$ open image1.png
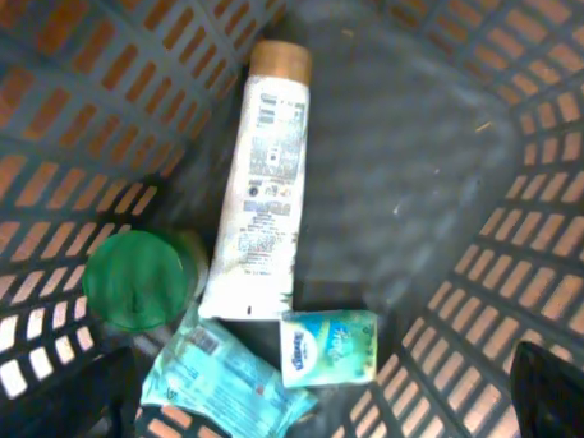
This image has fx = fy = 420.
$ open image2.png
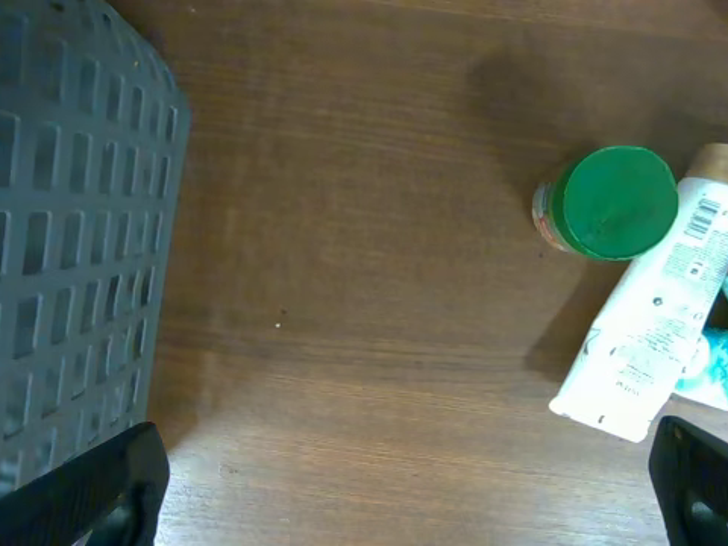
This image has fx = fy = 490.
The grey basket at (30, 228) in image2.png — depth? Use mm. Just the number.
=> 224
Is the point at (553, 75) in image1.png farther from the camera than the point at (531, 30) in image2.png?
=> no
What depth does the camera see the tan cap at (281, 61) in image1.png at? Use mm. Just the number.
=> 308
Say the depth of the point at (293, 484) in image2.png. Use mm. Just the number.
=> 399
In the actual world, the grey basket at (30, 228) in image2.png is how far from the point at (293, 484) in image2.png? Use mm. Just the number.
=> 271
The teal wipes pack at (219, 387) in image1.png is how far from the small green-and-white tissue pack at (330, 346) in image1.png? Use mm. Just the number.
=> 88
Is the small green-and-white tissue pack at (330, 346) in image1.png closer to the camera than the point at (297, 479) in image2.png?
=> yes
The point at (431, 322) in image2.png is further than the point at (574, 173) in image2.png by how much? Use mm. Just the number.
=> 104
